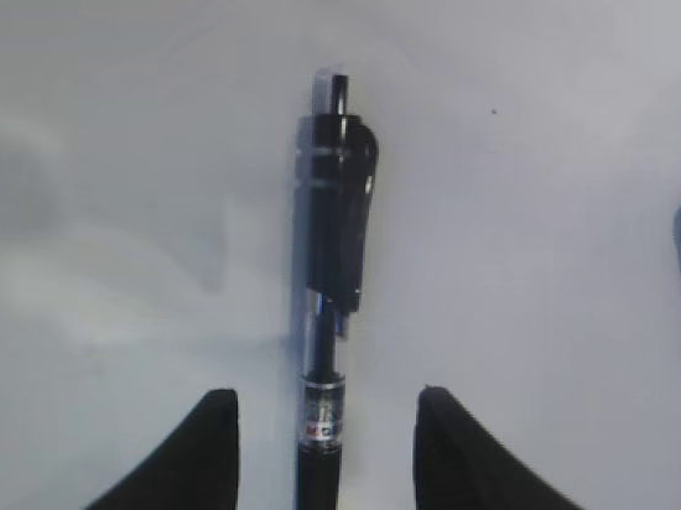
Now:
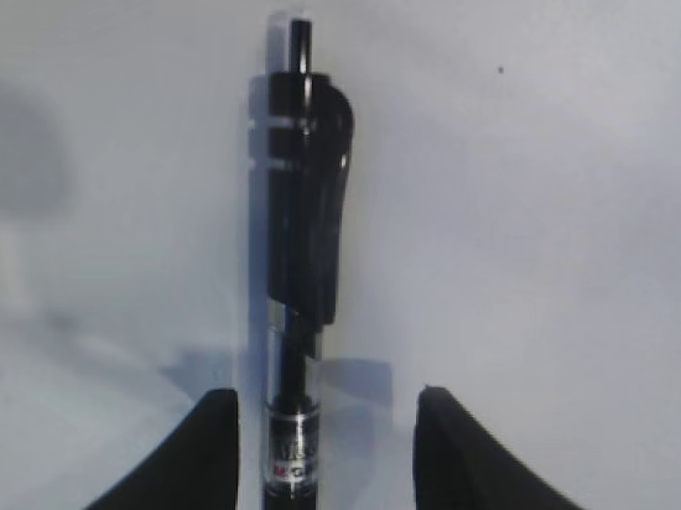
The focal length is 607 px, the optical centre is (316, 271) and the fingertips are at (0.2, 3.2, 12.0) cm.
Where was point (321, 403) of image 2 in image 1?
[347, 375]
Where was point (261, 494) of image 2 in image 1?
[296, 451]
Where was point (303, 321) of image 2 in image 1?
[334, 307]
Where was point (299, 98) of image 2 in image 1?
[336, 133]
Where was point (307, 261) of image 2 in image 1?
[339, 259]
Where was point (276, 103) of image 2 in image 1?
[319, 137]
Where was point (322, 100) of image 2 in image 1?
[354, 135]
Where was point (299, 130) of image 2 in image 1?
[335, 157]
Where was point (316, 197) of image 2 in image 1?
[347, 209]
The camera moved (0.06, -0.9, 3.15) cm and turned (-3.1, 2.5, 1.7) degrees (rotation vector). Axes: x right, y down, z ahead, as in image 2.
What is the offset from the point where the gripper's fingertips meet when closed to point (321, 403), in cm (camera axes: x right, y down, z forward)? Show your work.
Same point in image 1: (347, 375)
Lens distortion: small
Without the rotation = (347, 375) rotated by (3.1, -2.5, -1.7) degrees = (323, 341)
Shift in y = 341 − 403 = -62 px
Pixels from centre = 341 − 271 = 70 px
Depth = (focal length × move down − pixels from centre × move ahead) / shift = (607 × (-0.9) − 70 × 3.15) / (-62) = (-546.3 − 220.5) / (-62) = -766.8 / (-62) = 12.4 cm
Right of the camera = (x − centre x) × depth / focal length = (321 − 316) × 12.4 / 607 = 0.1 cm
Down from the camera = (y − centre y) × depth / focal length = (403 − 271) × 12.4 / 607 = 2.7 cm
Offset = (right, down, depth) − fingertips = (0.1, 2.7, 12.4) − (0.2, 3.2, 12.0) = (-0.1, -0.5, 0.4) cm
Would closing now pinch that exact spot? maybe
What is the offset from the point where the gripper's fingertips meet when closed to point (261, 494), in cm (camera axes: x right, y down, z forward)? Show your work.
Same point in image 1: (296, 451)
Lens distortion: small
Without the rotation = (296, 451) rotated by (3.1, -2.5, -1.7) degrees = (275, 417)
Shift in y = 417 − 494 = -77 px
Pixels from centre = 417 − 271 = 146 px
Depth = (focal length × move down − pixels from centre × move ahead) / shift = (607 × (-0.9) − 146 × 3.15) / (-77) = (-546.3 − 459.9) / (-77) = -1006.2 / (-77) = 13.1 cm
Right of the camera = (x − centre x) × depth / focal length = (261 − 316) × 13.1 / 607 = -1.2 cm
Down from the camera = (y − centre y) × depth / focal length = (494 − 271) × 13.1 / 607 = 4.8 cm
Offset = (right, down, depth) − fingertips = (-1.2, 4.8, 13.1) − (0.2, 3.2, 12.0) = (-1.4, 1.6, 1.1) cm
Would closing now pinch that exact spot? no
